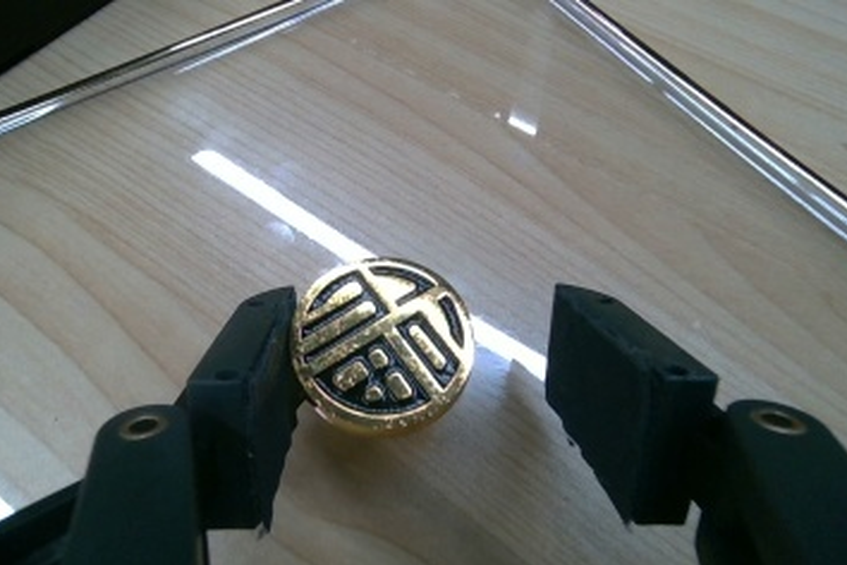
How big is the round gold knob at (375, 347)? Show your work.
Physical size ~ 2.8 cm
Endpoints: (293, 347), (472, 347)
Apparent size = 472 - 293 = 179 px
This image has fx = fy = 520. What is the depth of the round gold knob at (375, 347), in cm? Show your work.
Depth = focal length * physical size / apparent size = 520 * 2.8 / 179 = 8.1 cm
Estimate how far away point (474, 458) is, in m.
0.110
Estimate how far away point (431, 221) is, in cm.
13.7
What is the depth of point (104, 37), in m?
0.169
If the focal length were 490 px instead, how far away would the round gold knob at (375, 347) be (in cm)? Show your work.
Depth = focal length * physical size / apparent size = 490 * 2.8 / 179 = 7.7 cm
